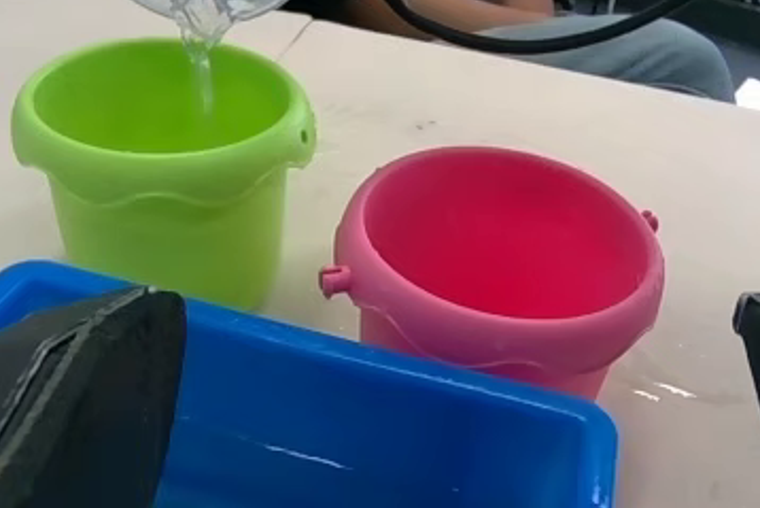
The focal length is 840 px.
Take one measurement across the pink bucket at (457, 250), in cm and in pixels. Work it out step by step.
Real size ~ 10.6 cm
Endpoints: (342, 222), (660, 301)
Size in the image = sqrt((660 - 342)**2 + (301 - 222)**2) = 328 px
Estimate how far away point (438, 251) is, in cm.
32.6
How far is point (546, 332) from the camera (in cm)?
24.5
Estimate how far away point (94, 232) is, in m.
0.31
